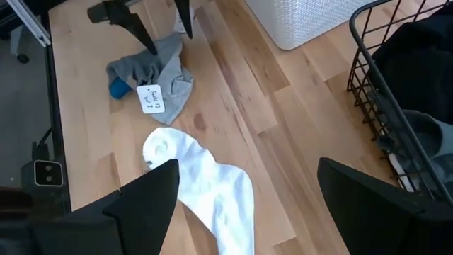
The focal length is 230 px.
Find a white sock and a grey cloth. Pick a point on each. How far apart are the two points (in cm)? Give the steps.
White sock: at (216, 191), depth: about 31.9 cm
Grey cloth: at (151, 69), depth: about 37.5 cm
Difference across the image: about 21.3 cm
Depth difference = 37.5 - 31.9 = 5.6 cm
Total distance = sqrt(difference across the image^2 + depth difference^2) = sqrt(21.3^2 + 5.6^2) = 22.0 cm
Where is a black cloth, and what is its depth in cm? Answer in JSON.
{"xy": [413, 59], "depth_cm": 22.5}
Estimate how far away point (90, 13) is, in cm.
33.7
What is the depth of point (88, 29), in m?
0.504
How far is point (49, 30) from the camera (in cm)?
53.2
